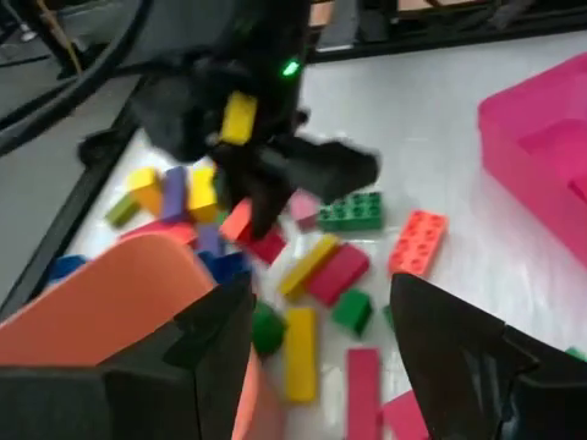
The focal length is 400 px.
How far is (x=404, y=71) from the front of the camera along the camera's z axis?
0.52 m

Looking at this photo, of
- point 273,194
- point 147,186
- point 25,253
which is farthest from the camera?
point 25,253

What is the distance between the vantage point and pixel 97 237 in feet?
1.61

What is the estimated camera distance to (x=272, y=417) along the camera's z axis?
10.65 inches

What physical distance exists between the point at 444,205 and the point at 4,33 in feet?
14.67

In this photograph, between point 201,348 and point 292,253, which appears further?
point 292,253

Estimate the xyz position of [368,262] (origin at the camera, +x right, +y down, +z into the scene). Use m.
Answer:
(0.068, 0.038, 0.363)

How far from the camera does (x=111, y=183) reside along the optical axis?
21.59 inches

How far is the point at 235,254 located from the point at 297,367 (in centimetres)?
12.7

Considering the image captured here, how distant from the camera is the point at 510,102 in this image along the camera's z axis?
1.231 feet

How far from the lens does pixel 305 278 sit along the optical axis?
0.36 m

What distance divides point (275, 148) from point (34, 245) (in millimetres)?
1938

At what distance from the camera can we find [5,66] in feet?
10.19

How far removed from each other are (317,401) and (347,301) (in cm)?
8.3

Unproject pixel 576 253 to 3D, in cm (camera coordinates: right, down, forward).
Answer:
(22.8, 2.7, 32.7)

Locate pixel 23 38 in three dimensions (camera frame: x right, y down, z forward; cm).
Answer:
(-234.6, -157.9, 331.3)

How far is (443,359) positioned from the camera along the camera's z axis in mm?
77

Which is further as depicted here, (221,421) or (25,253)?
(25,253)

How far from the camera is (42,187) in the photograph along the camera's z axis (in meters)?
2.02

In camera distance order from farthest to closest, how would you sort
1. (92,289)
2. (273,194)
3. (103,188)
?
(103,188), (92,289), (273,194)

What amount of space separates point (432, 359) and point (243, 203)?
0.25 m

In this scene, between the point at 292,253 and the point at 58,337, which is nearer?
the point at 58,337

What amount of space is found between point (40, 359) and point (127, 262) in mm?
112
